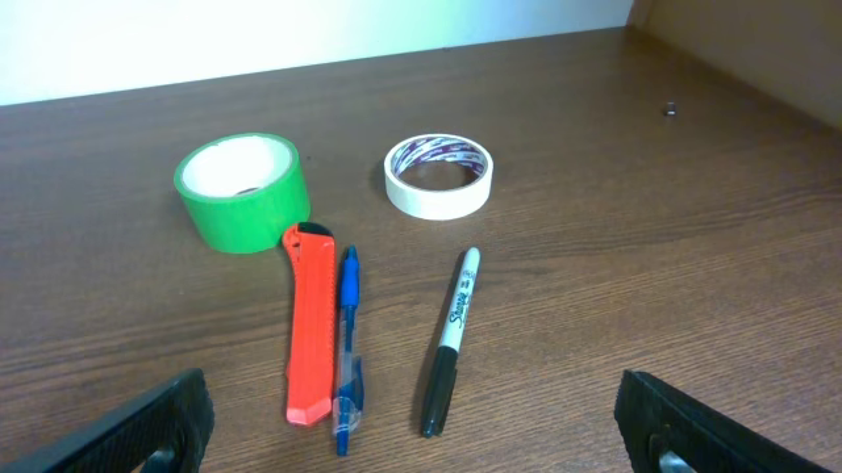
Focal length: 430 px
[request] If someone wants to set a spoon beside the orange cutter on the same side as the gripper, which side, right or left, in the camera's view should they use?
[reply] Right.
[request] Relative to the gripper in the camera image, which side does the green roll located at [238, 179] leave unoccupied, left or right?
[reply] Right.
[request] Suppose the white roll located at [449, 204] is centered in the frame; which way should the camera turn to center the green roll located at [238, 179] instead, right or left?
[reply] Left.
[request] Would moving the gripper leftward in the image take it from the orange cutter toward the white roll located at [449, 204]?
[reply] No.
